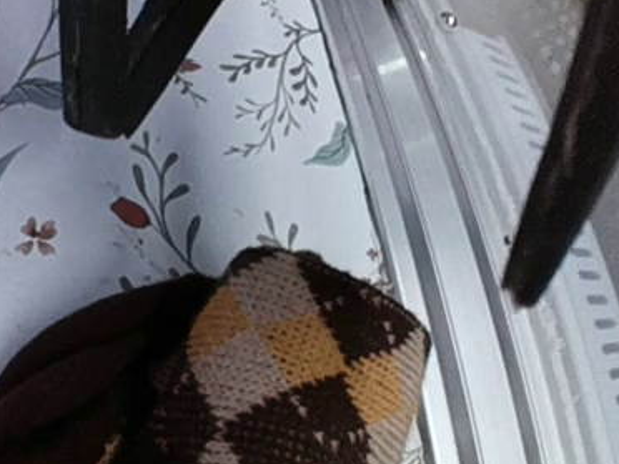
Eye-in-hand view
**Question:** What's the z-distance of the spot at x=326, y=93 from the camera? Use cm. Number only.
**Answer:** 20

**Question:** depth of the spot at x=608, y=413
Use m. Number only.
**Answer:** 0.19

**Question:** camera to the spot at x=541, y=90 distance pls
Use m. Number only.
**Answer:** 0.29

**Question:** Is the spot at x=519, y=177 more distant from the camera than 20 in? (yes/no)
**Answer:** no

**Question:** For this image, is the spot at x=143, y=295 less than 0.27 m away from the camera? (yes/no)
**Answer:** yes

